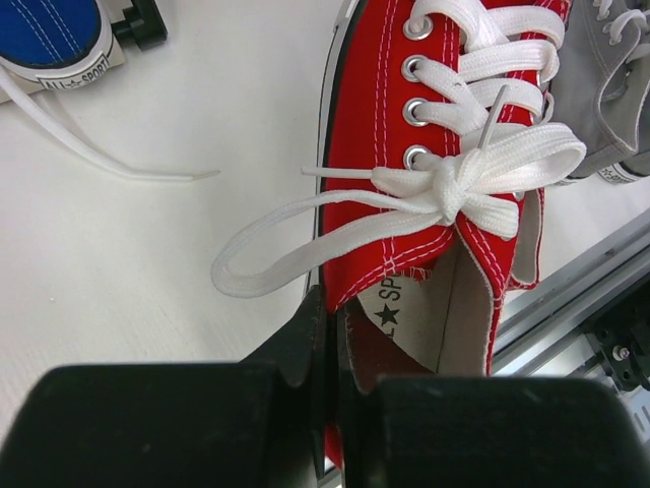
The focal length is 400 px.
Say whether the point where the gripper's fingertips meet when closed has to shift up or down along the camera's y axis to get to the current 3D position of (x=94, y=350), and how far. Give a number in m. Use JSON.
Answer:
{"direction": "down", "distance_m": 0.050}

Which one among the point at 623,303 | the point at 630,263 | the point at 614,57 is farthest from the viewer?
the point at 630,263

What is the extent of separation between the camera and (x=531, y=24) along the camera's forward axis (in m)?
0.14

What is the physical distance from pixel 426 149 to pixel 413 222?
2.5cm

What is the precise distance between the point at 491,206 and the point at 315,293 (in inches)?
2.39

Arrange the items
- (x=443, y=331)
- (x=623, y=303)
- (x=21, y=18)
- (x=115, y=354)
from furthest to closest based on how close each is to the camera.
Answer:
(x=623, y=303)
(x=115, y=354)
(x=21, y=18)
(x=443, y=331)

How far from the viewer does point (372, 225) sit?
0.11 meters

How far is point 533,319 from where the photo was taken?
1.136 feet

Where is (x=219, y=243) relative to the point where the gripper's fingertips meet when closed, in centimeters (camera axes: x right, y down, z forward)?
(-8.0, -2.0, 13.6)

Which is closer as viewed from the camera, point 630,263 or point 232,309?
point 232,309

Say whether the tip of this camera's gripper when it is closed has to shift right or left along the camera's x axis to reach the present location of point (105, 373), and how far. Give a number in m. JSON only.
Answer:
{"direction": "left", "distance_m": 0.021}

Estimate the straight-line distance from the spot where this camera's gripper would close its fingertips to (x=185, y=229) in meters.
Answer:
0.17

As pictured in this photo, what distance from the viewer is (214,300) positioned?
28.0 cm

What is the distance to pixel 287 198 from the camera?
301mm

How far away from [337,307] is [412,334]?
48 mm

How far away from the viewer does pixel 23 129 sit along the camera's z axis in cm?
26.4

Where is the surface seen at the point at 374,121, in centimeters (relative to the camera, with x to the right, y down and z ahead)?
(1.4, -3.9, 12.6)

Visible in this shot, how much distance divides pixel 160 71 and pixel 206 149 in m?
0.07

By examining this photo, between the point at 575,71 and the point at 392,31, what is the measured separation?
286 millimetres

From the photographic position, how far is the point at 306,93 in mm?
315

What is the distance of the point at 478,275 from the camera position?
0.415 ft

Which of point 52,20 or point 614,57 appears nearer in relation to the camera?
point 52,20

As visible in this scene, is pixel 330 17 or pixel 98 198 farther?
pixel 330 17

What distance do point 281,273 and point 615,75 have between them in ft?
1.20

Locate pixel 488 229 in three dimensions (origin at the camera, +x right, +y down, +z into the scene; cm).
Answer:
(4.5, -0.4, 11.2)

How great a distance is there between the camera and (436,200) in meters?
0.11

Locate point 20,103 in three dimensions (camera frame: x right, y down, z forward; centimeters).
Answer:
(-19.9, -9.1, 25.2)
